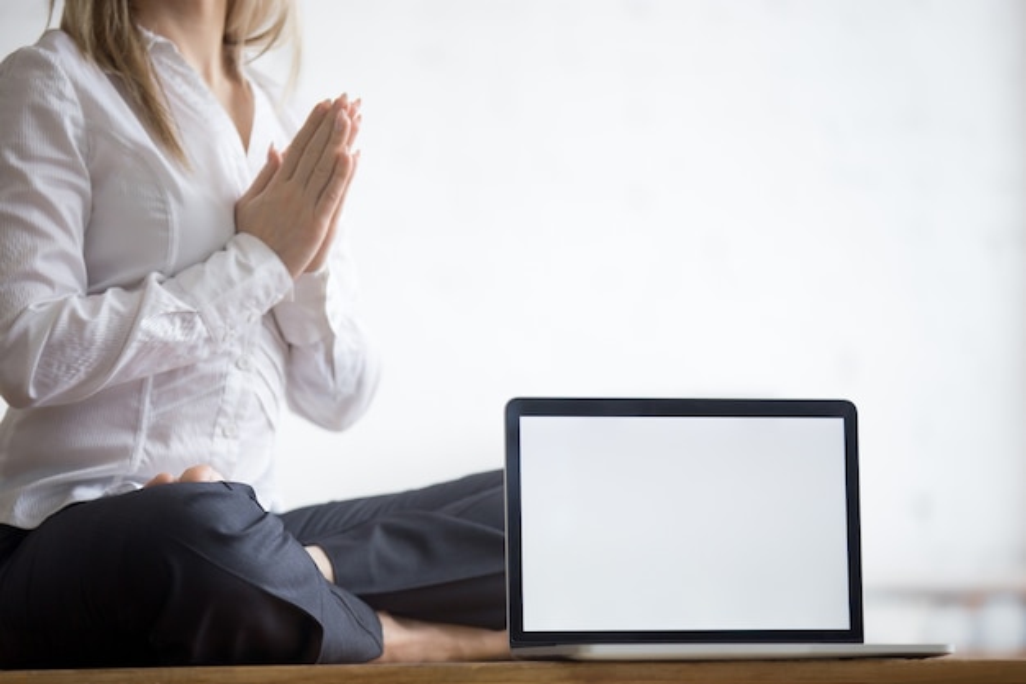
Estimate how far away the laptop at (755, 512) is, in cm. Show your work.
Opposite edges: (512, 647), (950, 647)
True size ≈ 38.3 cm
Size in pixels = 950 − 512 = 438 px
Focal length ≈ 2310 px
Distance from the camera = focal length × true size / size in pixels = 2310 × 38.3 / 438 = 202.0 cm
